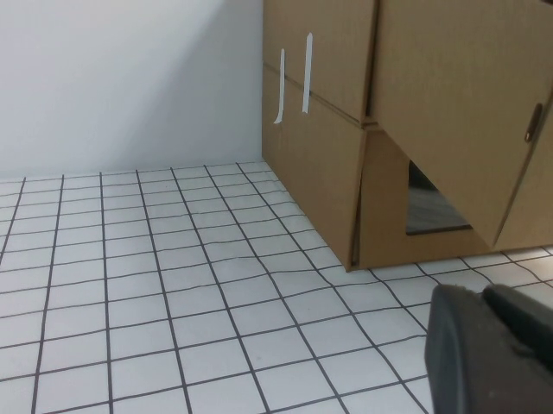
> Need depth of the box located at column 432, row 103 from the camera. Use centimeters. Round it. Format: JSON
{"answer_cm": 32}
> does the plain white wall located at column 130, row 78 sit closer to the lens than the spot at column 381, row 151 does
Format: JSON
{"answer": false}
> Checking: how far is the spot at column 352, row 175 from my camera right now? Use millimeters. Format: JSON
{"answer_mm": 441}
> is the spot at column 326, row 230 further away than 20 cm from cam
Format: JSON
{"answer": true}
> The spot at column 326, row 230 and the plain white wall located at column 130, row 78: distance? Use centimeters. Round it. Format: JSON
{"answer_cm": 33}
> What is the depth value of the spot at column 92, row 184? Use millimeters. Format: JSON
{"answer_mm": 670}
